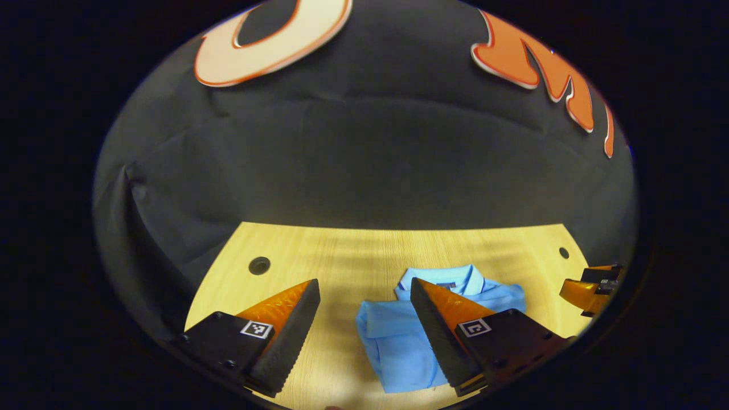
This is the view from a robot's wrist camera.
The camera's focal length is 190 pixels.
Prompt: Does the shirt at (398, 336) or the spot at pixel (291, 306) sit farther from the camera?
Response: the shirt at (398, 336)

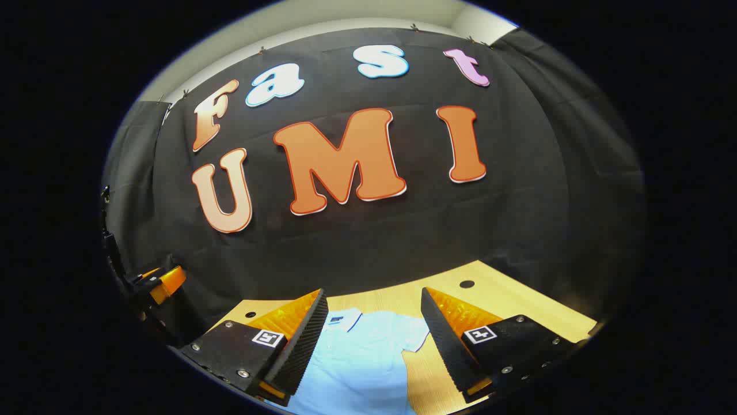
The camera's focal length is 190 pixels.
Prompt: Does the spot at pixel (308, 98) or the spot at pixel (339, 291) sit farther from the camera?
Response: the spot at pixel (339, 291)

